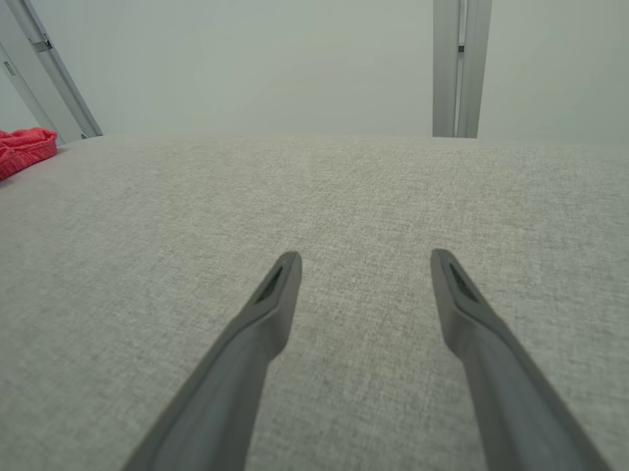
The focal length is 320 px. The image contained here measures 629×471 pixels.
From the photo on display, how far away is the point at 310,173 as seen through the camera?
219 millimetres

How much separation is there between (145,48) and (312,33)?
422 millimetres

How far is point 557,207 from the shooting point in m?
0.142

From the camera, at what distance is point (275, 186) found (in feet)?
0.698

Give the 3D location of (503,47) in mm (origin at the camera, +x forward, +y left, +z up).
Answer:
(419, -264, 265)

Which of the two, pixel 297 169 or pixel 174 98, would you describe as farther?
pixel 174 98

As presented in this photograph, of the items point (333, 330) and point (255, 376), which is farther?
point (333, 330)

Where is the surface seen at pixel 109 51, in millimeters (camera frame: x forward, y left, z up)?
(793, 478, 433)

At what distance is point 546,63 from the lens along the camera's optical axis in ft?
1.325

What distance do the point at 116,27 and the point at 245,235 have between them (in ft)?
2.725

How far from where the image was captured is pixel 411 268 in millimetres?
129

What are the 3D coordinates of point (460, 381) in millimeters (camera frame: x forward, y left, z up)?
(91, -43, -43)

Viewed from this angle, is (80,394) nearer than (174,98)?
Yes

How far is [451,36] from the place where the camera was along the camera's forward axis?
444 mm

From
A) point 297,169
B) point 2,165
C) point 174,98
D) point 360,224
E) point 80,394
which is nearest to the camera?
point 80,394

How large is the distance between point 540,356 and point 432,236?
65 millimetres

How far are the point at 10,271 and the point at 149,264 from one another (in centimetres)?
9.3

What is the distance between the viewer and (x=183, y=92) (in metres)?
0.762

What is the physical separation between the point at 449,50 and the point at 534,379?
1.716 ft

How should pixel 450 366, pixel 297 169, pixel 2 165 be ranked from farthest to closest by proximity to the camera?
pixel 2 165
pixel 297 169
pixel 450 366

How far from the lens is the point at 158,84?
0.782 metres

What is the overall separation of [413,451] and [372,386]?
2.0cm

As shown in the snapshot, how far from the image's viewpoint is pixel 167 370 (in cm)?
11.7
